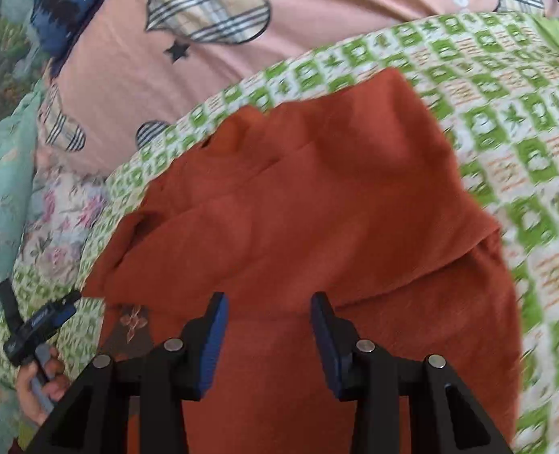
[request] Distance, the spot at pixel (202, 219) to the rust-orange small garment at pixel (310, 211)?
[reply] 137 millimetres
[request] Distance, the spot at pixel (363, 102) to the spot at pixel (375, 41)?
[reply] 153 millimetres
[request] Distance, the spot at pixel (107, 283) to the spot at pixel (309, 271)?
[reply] 298 millimetres
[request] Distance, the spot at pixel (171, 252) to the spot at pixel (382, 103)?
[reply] 283 millimetres
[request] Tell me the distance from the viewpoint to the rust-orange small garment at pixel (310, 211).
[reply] 224 millimetres
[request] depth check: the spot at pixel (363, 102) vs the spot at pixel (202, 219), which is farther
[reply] the spot at pixel (202, 219)
